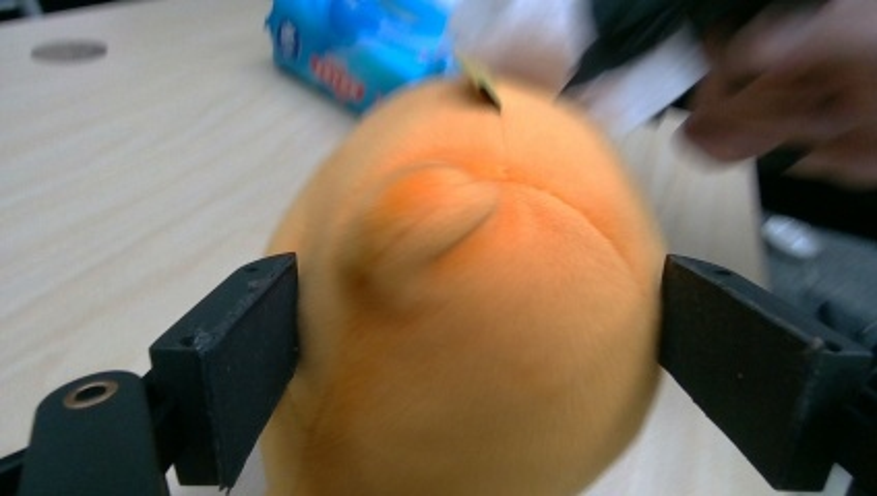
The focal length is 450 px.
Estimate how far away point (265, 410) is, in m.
0.078
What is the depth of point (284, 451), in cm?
8.9
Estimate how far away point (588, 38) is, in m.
0.121
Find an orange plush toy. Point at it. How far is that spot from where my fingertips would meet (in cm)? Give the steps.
Where the fingertips would meet: pixel (476, 278), depth ~ 11.4 cm
Orange plush toy: pixel (466, 230), depth ~ 7.7 cm
Ahead = object depth - fingertip depth = 7.7 - 11.4 = -3.7 cm
Right of the fingertips ~ -0.5 cm
Down from the fingertips ~ -1.1 cm
Straight-line distance = sqrt(ahead**2 + right**2 + down**2) = sqrt((-3.7)**2 + (-0.5)**2 + (-1.1)**2) = 3.9 cm
